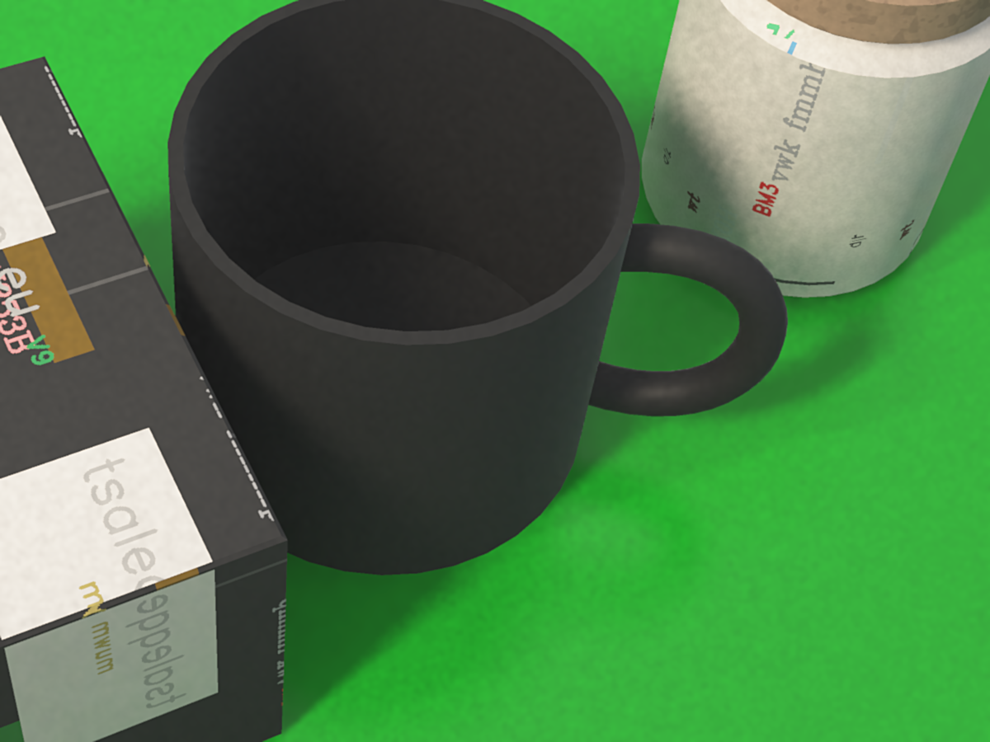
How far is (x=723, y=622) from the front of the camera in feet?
1.429

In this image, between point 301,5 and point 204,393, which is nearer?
point 204,393

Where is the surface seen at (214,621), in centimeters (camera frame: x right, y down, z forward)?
(-5.0, 4.4, 35.8)

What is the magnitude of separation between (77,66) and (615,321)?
15.2cm

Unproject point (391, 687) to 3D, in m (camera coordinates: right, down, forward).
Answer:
(-0.021, 0.066, 0.419)

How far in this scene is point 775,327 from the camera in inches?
16.20

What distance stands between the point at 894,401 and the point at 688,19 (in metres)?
0.103

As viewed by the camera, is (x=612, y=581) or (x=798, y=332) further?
(x=798, y=332)

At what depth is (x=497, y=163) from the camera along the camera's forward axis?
1.474 feet

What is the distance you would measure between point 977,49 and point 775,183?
53 mm

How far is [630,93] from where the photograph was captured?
0.523 meters

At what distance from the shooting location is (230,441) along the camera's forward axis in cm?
35.6

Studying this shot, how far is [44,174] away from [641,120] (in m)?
0.182

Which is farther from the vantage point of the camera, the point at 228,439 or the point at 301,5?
the point at 301,5

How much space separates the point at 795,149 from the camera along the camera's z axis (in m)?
0.442

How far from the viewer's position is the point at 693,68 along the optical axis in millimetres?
450

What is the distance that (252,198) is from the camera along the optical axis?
0.447 meters
